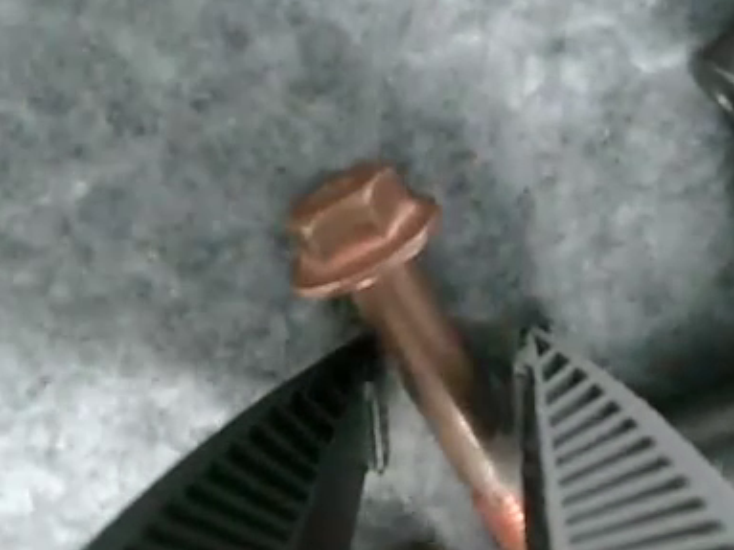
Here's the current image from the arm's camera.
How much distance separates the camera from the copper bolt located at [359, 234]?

It's roughly 11 cm from the lens.

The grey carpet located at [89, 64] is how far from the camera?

About 11 cm from the camera.

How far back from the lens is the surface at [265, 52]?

About 11 cm.

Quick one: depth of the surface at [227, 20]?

Roughly 11 cm.

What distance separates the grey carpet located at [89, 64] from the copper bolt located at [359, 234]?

Looks like 4 cm.

